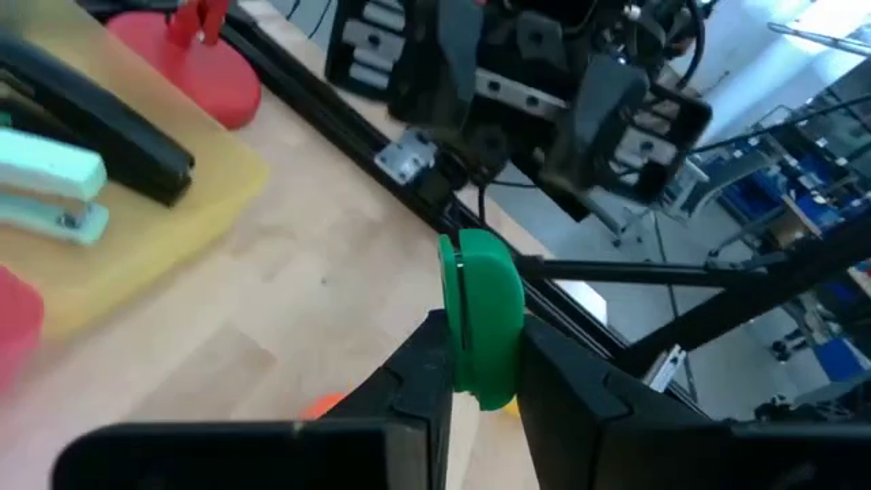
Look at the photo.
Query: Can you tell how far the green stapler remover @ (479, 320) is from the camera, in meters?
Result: The camera is 0.092 meters from the green stapler remover @ (479, 320).
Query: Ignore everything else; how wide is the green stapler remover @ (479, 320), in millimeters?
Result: I'd put it at 16 millimeters.
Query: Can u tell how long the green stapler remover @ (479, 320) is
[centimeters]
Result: Roughly 4.0 centimeters at its longest.
